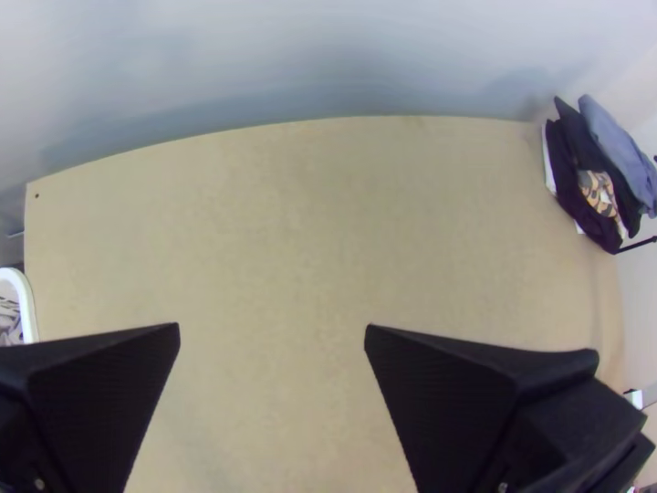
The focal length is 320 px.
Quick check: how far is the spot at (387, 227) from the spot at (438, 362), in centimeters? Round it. The distance is about 34 cm.
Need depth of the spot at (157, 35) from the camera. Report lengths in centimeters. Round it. 30 cm or so.
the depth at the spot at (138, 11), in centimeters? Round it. 25 cm, roughly.
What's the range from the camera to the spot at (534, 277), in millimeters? It's 462 mm away.
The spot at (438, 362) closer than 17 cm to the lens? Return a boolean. true
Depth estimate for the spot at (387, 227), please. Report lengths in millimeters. That's 404 mm.
